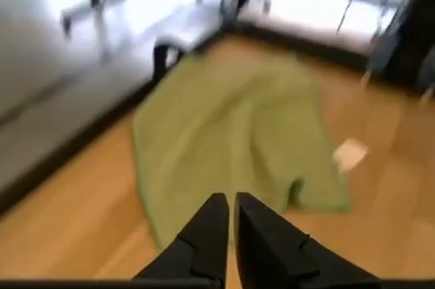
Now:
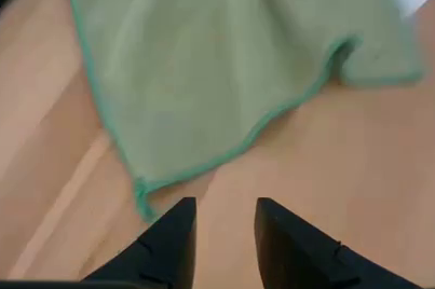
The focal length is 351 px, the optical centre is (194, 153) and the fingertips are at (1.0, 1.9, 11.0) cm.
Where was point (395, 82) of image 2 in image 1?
[332, 209]
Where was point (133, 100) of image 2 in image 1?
[166, 204]
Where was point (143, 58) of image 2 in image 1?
[175, 180]
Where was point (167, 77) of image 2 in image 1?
[189, 192]
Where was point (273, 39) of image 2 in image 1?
[256, 175]
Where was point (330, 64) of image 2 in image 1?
[289, 192]
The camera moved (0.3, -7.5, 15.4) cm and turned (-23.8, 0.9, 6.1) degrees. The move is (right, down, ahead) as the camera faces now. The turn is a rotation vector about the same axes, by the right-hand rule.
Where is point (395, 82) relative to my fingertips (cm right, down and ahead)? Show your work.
Match in image 1: (332, 209)
Lens distortion: small
Without the rotation = (332, 209) rotated by (23.8, -0.9, -6.1) degrees = (327, 46)
Disparity in x = 327 - 395 = -68 px
Pixels from centre = 327 - 194 = 133 px
Depth = (focal length × move right - pixels from centre × move ahead) / disparity = (351 × 0.3 - 133 × 15.4) / (-68) = (105.3 - 2048.2) / (-68) = -1942.9 / (-68) = 28.6 cm
Right of the camera ≈ 16.6 cm
Down from the camera ≈ -5.8 cm
Offset = (right, down, depth) - fingertips = (16.6, -5.8, 28.6) - (1.0, 1.9, 11.0) = (15.6, -7.7, 17.6) cm
Between the fingers? no
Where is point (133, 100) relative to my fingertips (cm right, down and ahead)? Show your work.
Match in image 1: (166, 204)
Lens distortion: small
Without the rotation = (166, 204) rotated by (23.8, -0.9, -6.1) degrees = (157, 59)
Disparity in y = 59 - 100 = -41 px
Pixels from centre = 59 - 153 = -94 px
Depth = (focal length × move down - pixels from centre × move ahead) / disparity = (351 × (-7.5) - (-94) × 15.4) / (-41) = (-2632.5 - (-1447.6)) / (-41) = -1184.9 / (-41) = 28.9 cm
Right of the camera = (x - centre x) × depth / focal length = (133 - 194) × 28.9 / 351 = -5.0 cm
Down from the camera = (y - centre y) × depth / focal length = (100 - 153) × 28.9 / 351 = -4.4 cm
Offset = (right, down, depth) - fingertips = (-5.0, -4.4, 28.9) - (1.0, 1.9, 11.0) = (-6.0, -6.3, 17.9) cm
Between the fingers? no
